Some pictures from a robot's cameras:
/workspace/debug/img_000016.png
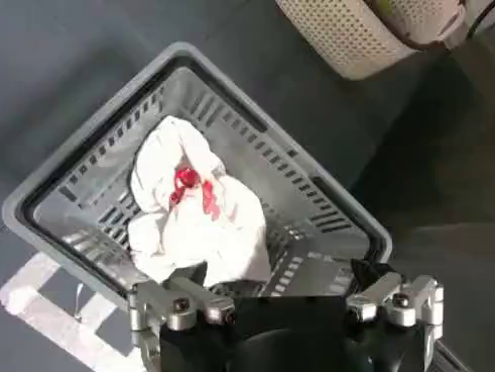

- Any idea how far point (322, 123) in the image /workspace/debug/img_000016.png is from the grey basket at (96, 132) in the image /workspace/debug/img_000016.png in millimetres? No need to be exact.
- The distance is about 564mm.
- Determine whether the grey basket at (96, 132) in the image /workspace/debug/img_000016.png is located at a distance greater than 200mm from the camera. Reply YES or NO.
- YES.
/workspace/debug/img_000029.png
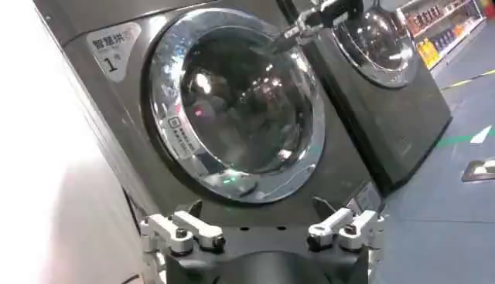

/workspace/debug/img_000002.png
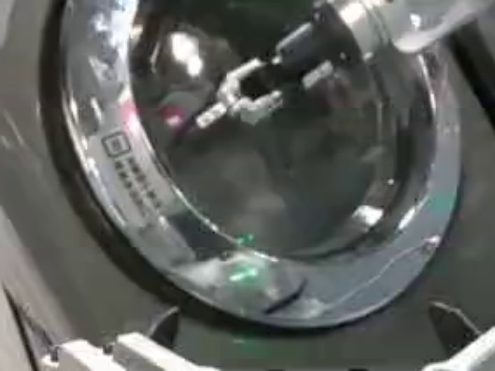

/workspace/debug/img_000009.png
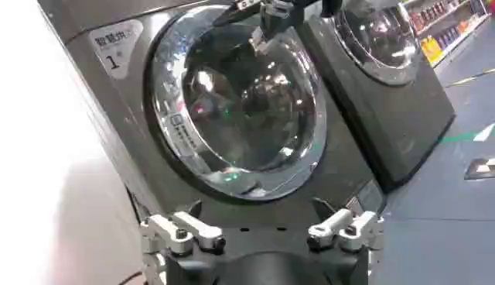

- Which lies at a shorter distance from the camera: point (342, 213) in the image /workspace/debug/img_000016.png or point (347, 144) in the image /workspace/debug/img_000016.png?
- Looks like point (342, 213) in the image /workspace/debug/img_000016.png.
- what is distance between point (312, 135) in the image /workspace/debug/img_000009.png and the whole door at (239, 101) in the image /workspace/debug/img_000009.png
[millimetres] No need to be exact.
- Approximately 233mm.
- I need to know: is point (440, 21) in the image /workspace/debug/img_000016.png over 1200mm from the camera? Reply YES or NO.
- NO.
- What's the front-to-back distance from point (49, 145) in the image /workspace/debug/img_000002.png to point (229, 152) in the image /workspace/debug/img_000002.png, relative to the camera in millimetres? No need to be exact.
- My estimate is 128mm.
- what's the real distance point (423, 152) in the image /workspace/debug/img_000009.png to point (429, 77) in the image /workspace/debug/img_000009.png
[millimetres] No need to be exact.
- Somewhere around 382mm.
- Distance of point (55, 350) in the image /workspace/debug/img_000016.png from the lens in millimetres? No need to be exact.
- 558mm or so.
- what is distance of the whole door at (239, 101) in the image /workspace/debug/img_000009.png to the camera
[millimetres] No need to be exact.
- The camera is 740mm from the whole door at (239, 101) in the image /workspace/debug/img_000009.png.
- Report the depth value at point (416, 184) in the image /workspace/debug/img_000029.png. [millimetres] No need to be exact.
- It's about 885mm away.
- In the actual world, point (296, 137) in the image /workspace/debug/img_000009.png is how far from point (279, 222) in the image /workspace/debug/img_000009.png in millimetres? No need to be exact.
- Around 251mm, point to point.
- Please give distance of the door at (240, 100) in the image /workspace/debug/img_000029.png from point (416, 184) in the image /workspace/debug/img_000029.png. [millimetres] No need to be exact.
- It comes to 683mm.
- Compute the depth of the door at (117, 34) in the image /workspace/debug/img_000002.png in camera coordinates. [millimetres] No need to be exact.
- Estimated at 595mm.
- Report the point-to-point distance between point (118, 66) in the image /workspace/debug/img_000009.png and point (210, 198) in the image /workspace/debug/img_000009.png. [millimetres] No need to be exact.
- Roughly 369mm in a straight line.
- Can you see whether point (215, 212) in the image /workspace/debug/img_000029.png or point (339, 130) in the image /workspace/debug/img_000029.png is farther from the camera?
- The farther one is point (339, 130) in the image /workspace/debug/img_000029.png.
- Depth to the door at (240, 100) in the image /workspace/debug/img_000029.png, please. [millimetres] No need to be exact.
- It's 745mm away.
